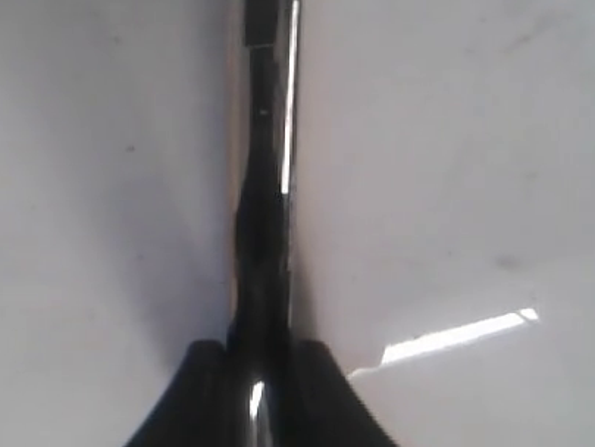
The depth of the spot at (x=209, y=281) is 120mm.
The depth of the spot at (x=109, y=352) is 127mm.
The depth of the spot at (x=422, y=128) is 113mm.
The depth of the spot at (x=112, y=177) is 116mm.
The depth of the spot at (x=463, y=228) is 119mm.
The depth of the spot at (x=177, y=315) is 123mm.
